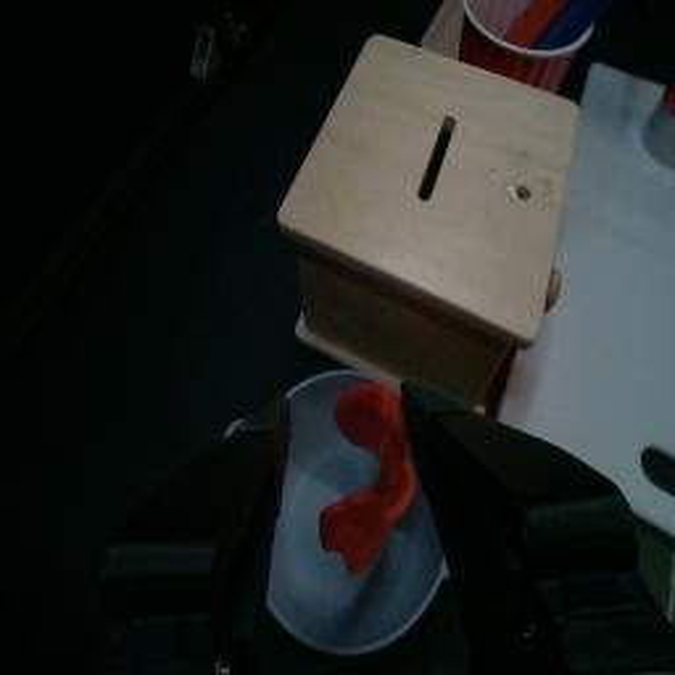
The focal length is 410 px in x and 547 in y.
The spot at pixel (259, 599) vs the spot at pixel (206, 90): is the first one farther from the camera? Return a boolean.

false

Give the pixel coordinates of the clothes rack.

No clothes rack in view, so I can't say.

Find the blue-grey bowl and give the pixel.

(304, 568)

